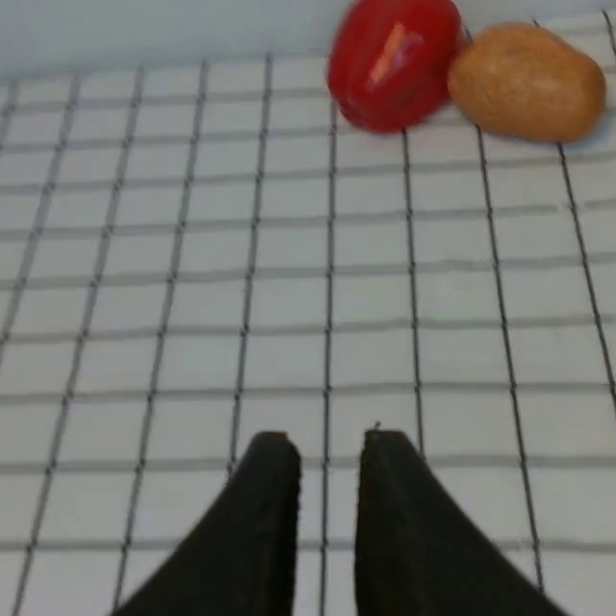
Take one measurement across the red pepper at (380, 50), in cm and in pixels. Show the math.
Real size ≈ 7.2 cm
Endpoints: (335, 38), (447, 69)
Size in pixels = √((447 − 335)² + (69 − 38)²) = 116 px
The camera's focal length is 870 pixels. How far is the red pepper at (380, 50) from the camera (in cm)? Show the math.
Depth = focal length × real size ÷ size in pixels = 870 × 7.2 ÷ 116 = 54.0 cm
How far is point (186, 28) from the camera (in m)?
0.620
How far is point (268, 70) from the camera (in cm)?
61.7
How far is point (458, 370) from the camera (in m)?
0.441
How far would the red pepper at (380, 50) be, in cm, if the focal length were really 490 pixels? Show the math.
Depth = focal length × real size ÷ size in pixels = 490 × 7.2 ÷ 116 = 30.4 cm
